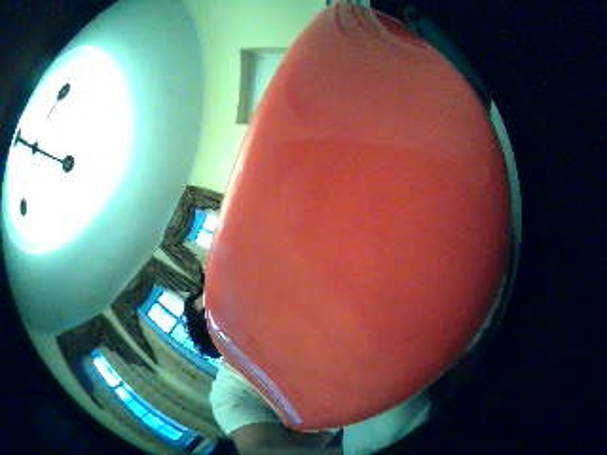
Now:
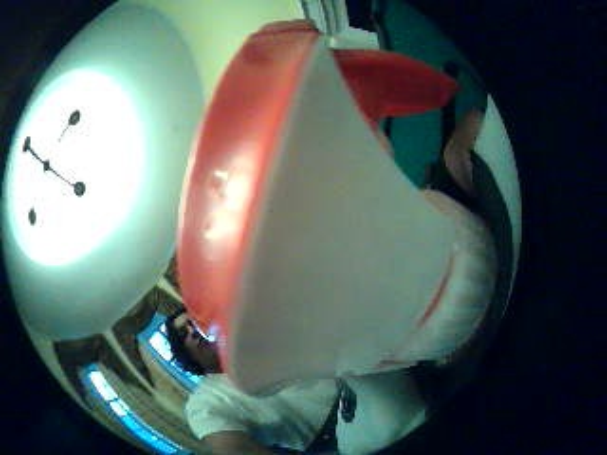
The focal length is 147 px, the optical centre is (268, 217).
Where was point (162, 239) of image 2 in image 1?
[157, 208]
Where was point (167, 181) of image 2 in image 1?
[161, 146]
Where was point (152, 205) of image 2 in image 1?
[146, 173]
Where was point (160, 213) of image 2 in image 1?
[154, 181]
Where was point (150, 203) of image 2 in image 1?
[144, 171]
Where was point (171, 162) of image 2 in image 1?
[165, 125]
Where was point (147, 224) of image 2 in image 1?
[140, 193]
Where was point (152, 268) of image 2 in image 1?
[148, 239]
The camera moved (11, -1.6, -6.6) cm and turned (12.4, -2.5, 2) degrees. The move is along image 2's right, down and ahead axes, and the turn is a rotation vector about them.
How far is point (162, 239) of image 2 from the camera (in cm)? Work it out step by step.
Same point in image 1: (157, 208)
Lens distortion: too large to triangulate
Depth by eye ≈ 256.9 cm
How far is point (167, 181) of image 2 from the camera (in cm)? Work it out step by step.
Same point in image 1: (161, 146)
Lens distortion: too large to triangulate
Depth by eye ≈ 239.6 cm
